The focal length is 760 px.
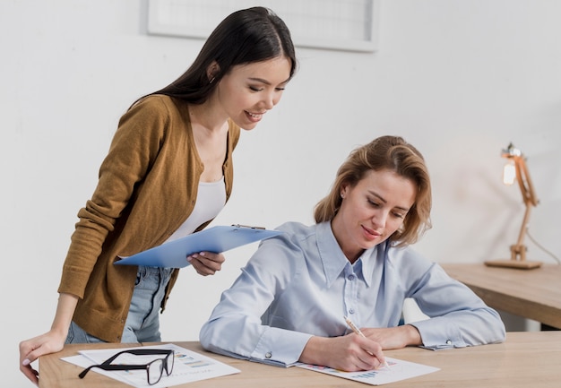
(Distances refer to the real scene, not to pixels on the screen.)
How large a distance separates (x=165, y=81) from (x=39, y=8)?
1.56 ft

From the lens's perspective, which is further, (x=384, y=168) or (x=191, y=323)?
(x=191, y=323)

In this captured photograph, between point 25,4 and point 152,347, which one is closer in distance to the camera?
point 152,347

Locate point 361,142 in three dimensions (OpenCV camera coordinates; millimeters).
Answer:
(318, -204, 2998)

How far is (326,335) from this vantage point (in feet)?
5.47

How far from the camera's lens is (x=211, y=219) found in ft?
5.94

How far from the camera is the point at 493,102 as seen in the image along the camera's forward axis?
126 inches

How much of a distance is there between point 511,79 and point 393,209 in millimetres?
1788

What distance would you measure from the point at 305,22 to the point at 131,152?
58.8 inches

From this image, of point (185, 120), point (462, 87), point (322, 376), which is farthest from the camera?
point (462, 87)

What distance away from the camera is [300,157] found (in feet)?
9.52

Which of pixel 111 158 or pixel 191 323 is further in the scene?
pixel 191 323

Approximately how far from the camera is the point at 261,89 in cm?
160

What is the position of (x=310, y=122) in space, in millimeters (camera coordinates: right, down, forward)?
(114, -273, 2906)

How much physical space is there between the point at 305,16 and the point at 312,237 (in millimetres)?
1366

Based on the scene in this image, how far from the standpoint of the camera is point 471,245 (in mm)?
3215

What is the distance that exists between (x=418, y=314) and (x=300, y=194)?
714 mm

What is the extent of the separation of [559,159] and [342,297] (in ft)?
6.56

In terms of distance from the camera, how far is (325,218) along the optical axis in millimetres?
1786

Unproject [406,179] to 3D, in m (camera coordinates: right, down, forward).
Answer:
(0.28, -0.03, 1.69)

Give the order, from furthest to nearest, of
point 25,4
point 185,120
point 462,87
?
point 462,87 → point 25,4 → point 185,120

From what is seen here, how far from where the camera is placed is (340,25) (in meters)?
2.92

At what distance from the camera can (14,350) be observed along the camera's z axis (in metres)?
2.57
